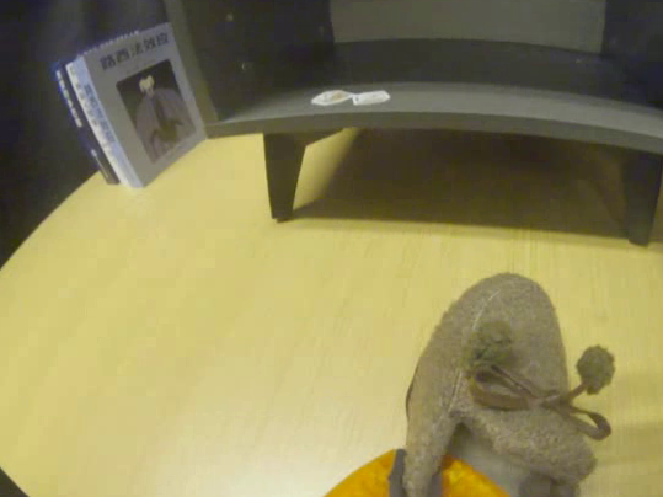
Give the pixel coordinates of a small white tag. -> (341, 96)
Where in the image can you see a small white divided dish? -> I can't answer that: there isn't a small white divided dish in the photo.
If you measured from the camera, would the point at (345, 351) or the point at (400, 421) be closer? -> the point at (400, 421)
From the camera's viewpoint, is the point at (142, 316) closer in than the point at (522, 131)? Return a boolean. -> false
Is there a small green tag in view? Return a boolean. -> false
